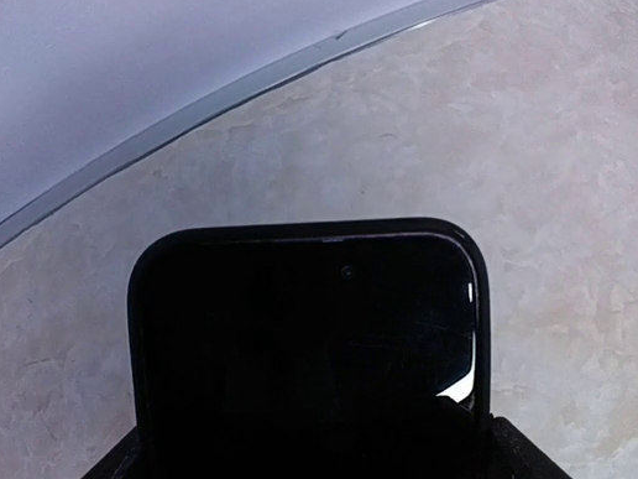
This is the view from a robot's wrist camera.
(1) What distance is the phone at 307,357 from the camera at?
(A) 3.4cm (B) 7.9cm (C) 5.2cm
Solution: (B) 7.9cm
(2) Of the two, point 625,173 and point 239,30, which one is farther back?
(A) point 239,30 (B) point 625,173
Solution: (A) point 239,30
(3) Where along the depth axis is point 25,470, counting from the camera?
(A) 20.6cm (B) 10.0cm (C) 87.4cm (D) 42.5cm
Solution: (A) 20.6cm
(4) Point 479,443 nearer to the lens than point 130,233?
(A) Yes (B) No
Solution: (A) Yes
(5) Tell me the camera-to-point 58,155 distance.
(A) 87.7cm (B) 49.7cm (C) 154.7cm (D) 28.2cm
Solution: (D) 28.2cm
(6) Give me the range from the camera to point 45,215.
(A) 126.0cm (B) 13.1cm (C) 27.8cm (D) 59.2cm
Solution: (C) 27.8cm
